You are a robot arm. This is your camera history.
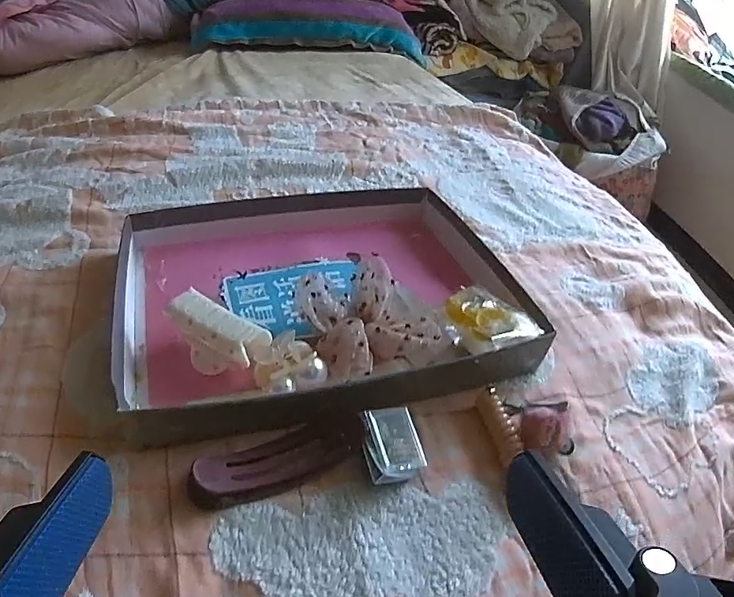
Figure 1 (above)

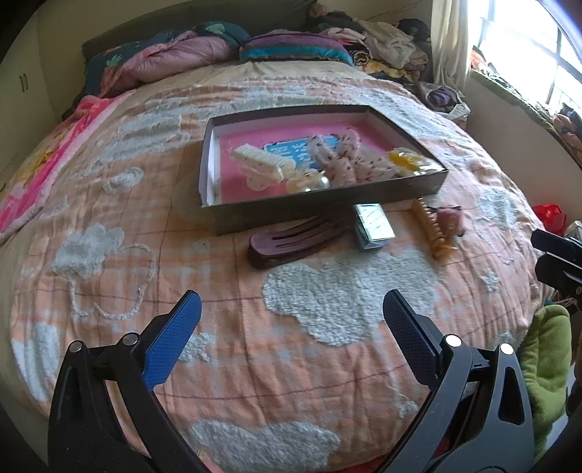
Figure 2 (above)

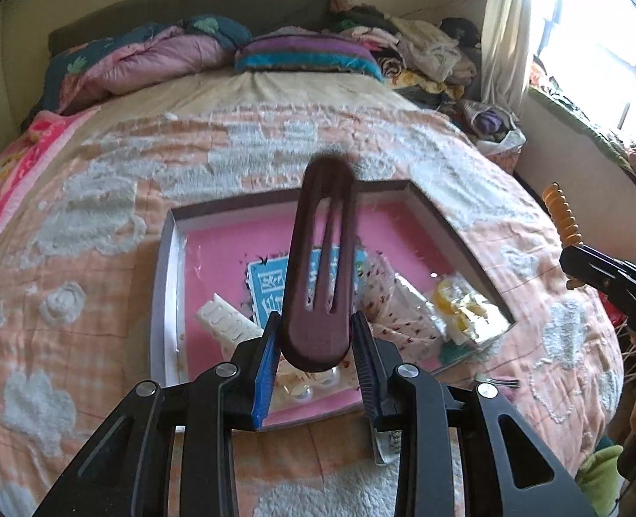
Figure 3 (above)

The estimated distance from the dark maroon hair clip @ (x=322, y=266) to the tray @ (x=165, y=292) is 0.168 meters.
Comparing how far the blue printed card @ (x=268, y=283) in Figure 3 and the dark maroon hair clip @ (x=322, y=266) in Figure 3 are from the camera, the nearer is the dark maroon hair clip.
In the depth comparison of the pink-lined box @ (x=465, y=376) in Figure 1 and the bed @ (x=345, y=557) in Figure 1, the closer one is the bed.
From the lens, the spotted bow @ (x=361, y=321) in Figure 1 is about 0.336 meters away.
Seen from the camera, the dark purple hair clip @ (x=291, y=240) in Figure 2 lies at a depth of 0.203 meters.
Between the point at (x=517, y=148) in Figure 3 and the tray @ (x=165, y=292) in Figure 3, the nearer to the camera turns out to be the tray @ (x=165, y=292) in Figure 3.
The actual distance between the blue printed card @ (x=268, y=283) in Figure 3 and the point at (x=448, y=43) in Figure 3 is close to 1.905 meters.
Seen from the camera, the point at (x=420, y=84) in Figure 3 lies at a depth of 1.292 meters.
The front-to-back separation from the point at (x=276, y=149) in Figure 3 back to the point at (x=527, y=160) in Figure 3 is 0.835 meters.
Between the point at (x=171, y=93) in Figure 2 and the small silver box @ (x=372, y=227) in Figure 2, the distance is 0.715 meters.
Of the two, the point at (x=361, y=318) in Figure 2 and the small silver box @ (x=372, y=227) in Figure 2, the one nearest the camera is the point at (x=361, y=318) in Figure 2.
